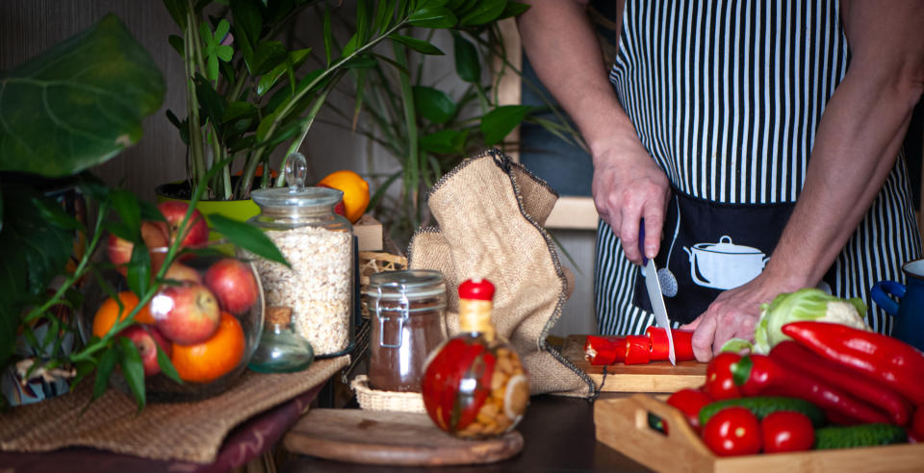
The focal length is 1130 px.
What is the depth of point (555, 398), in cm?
149.5
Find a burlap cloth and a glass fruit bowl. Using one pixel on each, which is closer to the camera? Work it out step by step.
Burlap cloth: at (504, 257), depth ≈ 154.4 cm
Glass fruit bowl: at (182, 319), depth ≈ 120.3 cm
Depths: 120.3 < 154.4
Answer: glass fruit bowl
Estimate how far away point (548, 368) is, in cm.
148.4
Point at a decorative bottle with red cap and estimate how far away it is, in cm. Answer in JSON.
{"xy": [474, 373], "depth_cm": 120.1}
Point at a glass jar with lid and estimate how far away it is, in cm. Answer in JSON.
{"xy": [308, 259], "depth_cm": 139.0}
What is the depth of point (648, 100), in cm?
200.4
